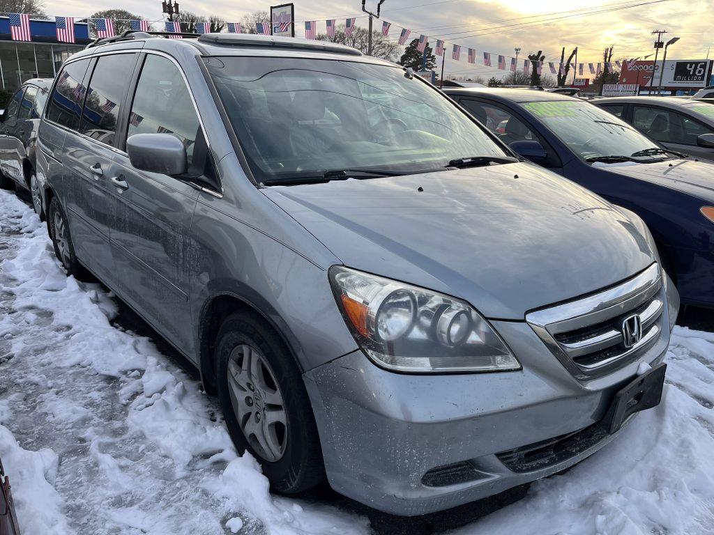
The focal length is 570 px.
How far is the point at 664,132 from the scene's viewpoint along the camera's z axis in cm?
661

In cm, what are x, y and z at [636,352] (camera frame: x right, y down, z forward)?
(101, 31, 206)

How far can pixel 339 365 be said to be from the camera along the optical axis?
176 centimetres

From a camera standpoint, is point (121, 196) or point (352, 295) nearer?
point (352, 295)

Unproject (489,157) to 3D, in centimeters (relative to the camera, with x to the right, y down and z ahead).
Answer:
(72, -60, 309)

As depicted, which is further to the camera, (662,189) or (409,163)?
(662,189)

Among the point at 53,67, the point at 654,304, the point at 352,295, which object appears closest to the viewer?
the point at 352,295

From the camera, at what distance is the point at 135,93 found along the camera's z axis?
10.4ft

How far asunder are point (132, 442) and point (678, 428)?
2429 mm

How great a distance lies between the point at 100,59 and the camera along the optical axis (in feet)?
12.7

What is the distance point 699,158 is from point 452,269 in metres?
5.17

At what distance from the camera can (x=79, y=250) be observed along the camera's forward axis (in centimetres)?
407

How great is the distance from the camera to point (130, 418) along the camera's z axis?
2689 mm

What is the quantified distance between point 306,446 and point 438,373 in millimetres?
565

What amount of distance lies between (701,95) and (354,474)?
45.5 feet

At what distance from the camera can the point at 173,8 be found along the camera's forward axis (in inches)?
1860

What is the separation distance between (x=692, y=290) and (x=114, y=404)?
364 centimetres

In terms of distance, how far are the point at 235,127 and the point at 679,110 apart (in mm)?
5929

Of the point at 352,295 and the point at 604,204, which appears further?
the point at 604,204

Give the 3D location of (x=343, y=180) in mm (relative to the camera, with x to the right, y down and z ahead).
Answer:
(-57, -370, 2395)

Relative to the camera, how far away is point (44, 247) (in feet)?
17.1

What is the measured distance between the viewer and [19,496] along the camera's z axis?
6.86 feet

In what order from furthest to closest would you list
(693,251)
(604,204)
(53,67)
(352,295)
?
(53,67), (693,251), (604,204), (352,295)
